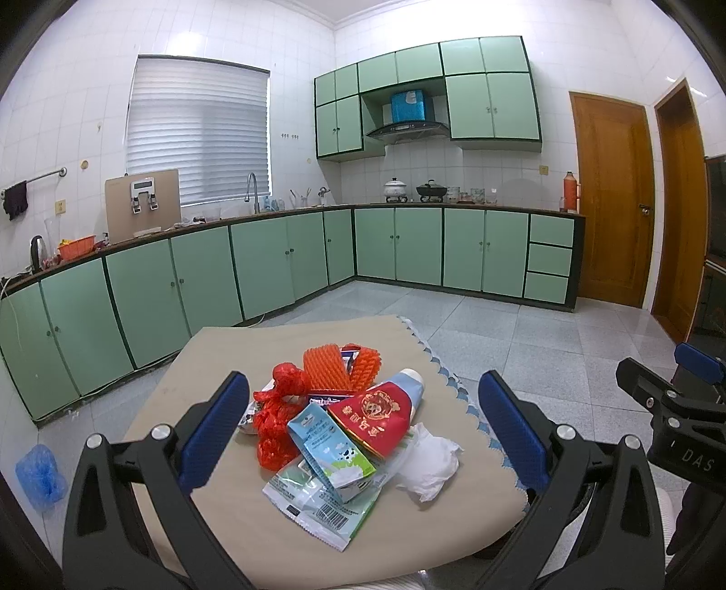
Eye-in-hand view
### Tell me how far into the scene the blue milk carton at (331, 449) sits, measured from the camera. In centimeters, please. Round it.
Around 28 cm

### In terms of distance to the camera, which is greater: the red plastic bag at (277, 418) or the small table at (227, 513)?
The red plastic bag

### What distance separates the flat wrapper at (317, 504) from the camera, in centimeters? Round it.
Around 23 cm

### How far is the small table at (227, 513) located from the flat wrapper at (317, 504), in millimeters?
Around 111 mm

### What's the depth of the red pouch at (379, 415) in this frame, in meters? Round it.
Around 0.30 m

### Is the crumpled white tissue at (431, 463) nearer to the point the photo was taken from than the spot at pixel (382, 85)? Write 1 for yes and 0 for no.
1

